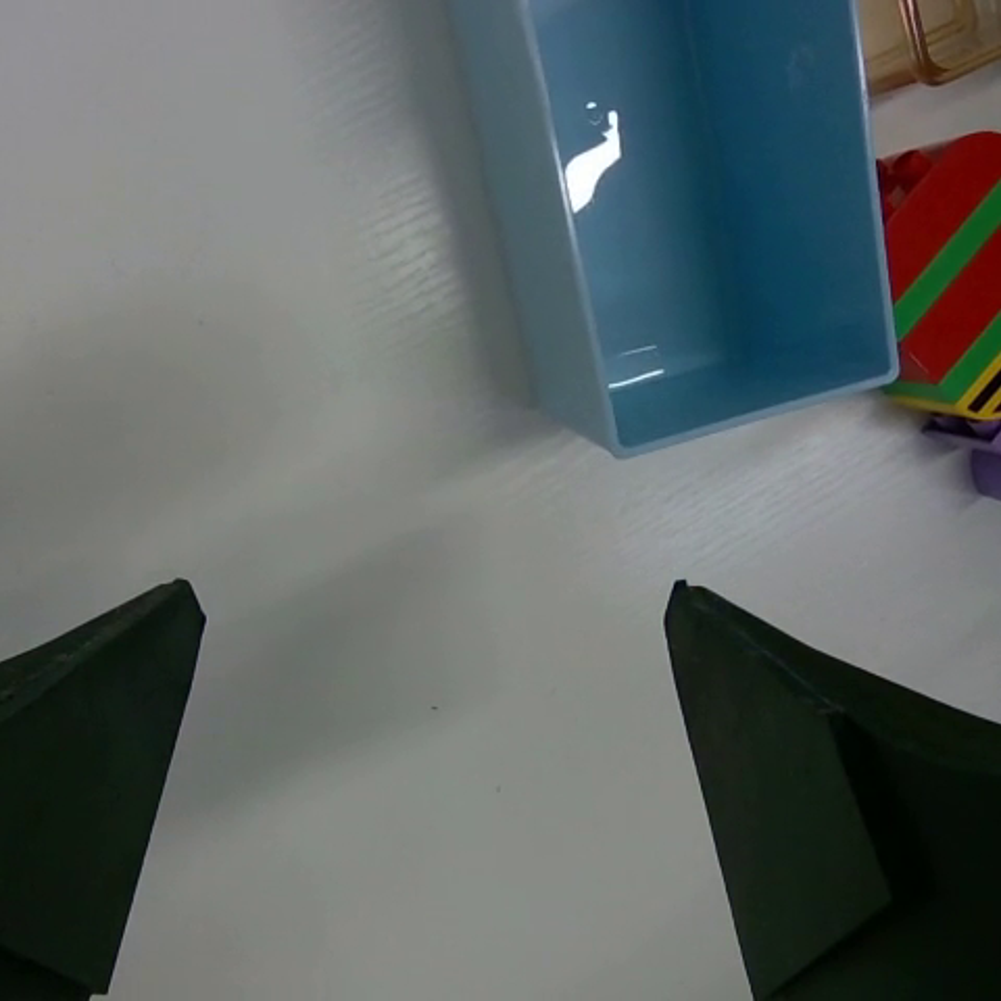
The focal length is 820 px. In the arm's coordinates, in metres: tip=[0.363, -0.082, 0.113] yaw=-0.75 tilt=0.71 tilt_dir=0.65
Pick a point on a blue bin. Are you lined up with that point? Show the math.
Blue bin: at (678, 144)
Spot straight below the gripper: (390, 502)
Offset right in the picture ≈ 0.086 m
Offset up in the picture ≈ 0.106 m
Picture right, in the arm's axes = (cos(yaw), sin(yaw)) = (cos(-0.75), sin(-0.75)) = (0.732, -0.682)
Picture up, in the arm's axes = (-sin(yaw), cos(yaw)) = (0.682, 0.732)
Move = offset right · picture right + offset up · picture up = 0.086 · (0.732, -0.682) + 0.106 · (0.682, 0.732) = (0.135, 0.019) m
Goal = tip + move = (0.363, -0.082) + (0.135, 0.019) = (0.498, -0.063) m
Distance to move = √(0.135² + 0.019²) = 0.136 m
Lined up (within 0.02 m)? 0.136 ≥ 0.02, so no
